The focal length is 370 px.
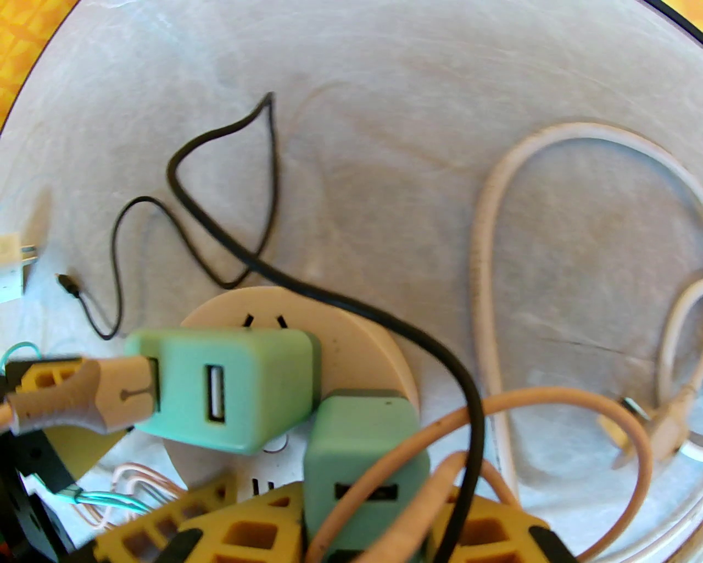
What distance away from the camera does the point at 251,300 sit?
115mm

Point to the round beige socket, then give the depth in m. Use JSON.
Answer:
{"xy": [362, 357], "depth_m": 0.109}

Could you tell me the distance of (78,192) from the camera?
0.179 meters

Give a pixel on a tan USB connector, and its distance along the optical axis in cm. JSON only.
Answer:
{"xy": [71, 396], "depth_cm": 6.0}

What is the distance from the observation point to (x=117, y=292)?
0.168 meters

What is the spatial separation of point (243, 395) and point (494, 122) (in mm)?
137

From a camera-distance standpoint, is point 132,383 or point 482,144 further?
point 482,144

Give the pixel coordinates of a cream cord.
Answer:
(483, 248)

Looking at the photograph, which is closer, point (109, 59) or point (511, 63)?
point (511, 63)

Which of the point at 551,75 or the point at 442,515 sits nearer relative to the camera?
the point at 442,515

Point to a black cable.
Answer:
(385, 322)

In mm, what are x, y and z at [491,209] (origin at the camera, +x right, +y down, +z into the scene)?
(52, -35, 131)

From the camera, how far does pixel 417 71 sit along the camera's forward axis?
0.138m

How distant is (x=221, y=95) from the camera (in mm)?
157

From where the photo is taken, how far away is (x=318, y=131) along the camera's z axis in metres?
0.146

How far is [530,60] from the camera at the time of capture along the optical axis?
4.99 inches

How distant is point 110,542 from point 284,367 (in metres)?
0.070

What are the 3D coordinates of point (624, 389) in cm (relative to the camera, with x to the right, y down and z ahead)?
(11.3, 3.7, 12.0)

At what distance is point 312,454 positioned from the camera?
6.6 centimetres

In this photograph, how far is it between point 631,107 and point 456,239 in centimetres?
11.9

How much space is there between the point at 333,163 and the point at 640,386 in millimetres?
163
